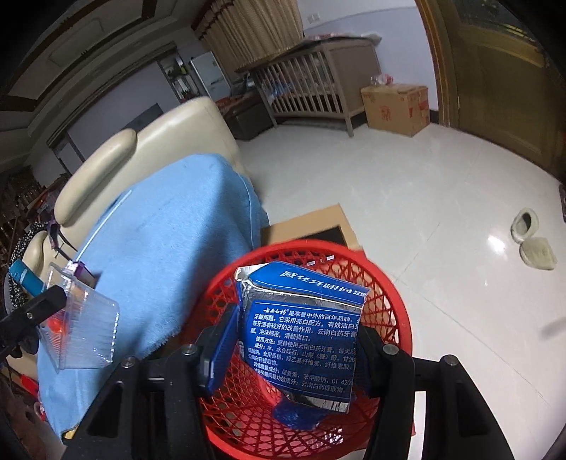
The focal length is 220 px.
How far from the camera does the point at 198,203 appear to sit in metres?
0.316

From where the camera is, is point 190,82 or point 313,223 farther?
point 190,82

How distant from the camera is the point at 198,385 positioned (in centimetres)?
6.3

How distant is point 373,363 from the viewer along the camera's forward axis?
0.071 metres

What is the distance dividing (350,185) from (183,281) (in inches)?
45.67

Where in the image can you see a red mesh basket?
(388,283)

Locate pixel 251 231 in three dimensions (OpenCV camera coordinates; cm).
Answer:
(-6.0, -3.1, 37.5)

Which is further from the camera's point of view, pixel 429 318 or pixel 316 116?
pixel 316 116

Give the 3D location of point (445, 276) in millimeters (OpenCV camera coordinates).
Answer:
(609, 102, 665)

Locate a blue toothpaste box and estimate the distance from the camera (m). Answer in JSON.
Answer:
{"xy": [304, 339], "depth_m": 0.096}

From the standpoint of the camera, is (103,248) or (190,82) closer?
(103,248)

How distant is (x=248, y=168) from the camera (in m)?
1.847

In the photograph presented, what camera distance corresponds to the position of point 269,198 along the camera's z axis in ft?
4.585

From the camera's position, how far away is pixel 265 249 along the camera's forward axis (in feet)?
0.867

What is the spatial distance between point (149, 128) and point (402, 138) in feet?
5.432

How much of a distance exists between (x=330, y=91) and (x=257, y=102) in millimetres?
1194

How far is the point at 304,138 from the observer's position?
1.859 m

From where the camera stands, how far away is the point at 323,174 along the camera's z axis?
4.457 ft

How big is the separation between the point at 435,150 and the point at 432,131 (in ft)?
1.141
